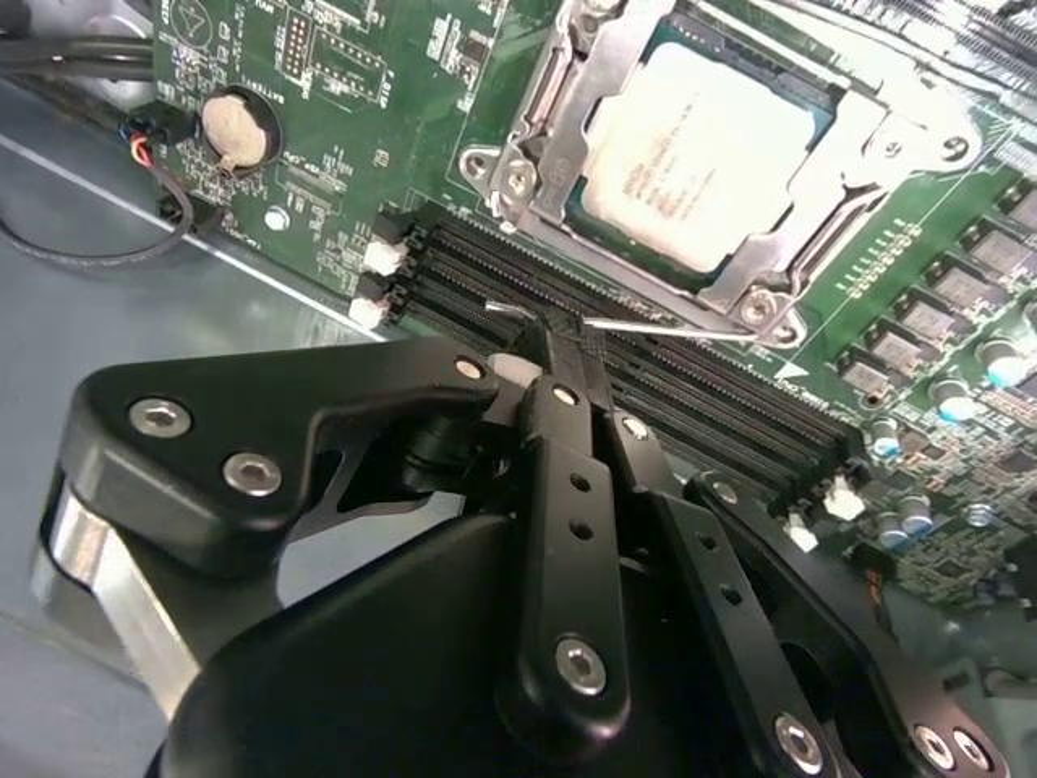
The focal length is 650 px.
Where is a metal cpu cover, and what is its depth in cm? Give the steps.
Location: (762, 247)
Edges: (647, 299), (776, 41)
Size in pixels = √((776 - 647)² + (299 - 41)²) = 288 px
Physical size ≈ 6.7 cm
Distance = focal length · physical size / size in pixels = 650 · 6.7 / 288 = 15.1 cm
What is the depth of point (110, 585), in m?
0.069
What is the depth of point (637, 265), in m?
0.169
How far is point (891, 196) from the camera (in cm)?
14.5
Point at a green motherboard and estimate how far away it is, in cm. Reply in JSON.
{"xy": [379, 88], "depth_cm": 16.4}
